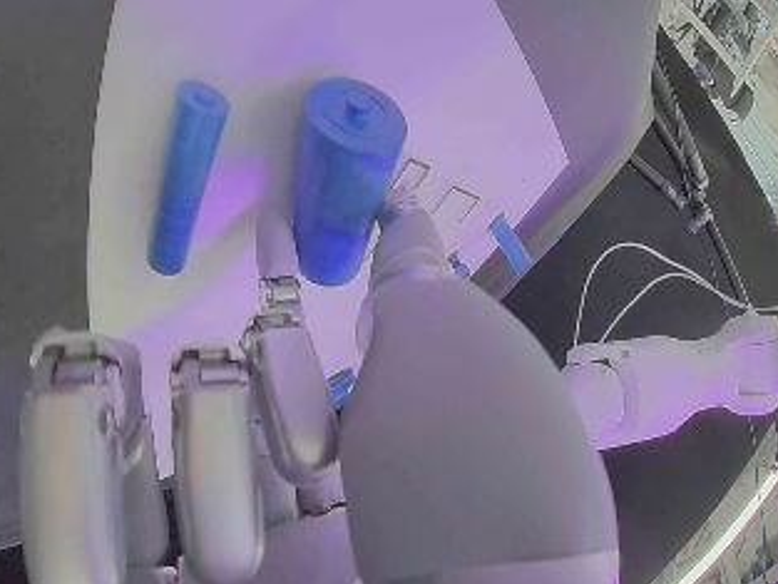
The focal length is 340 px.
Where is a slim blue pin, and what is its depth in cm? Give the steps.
Pixel: (182, 175)
Edges: (166, 275), (206, 85)
Span in pixels = √((206 - 166)² + (275 - 85)²) = 194 px
True span ≈ 4.9 cm
Distance = focal length · true span / span in pixels = 340 · 4.9 / 194 = 8.6 cm
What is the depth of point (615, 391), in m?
0.329
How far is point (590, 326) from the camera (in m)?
0.636
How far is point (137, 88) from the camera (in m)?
0.068
